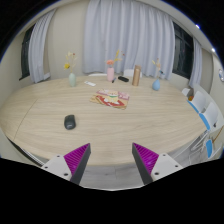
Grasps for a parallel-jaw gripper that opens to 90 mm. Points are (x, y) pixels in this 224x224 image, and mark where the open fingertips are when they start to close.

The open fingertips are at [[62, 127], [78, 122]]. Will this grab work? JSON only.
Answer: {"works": true}

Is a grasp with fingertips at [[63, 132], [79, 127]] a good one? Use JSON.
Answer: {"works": false, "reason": "slips"}

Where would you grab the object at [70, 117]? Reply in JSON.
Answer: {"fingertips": [[63, 124], [77, 120]]}

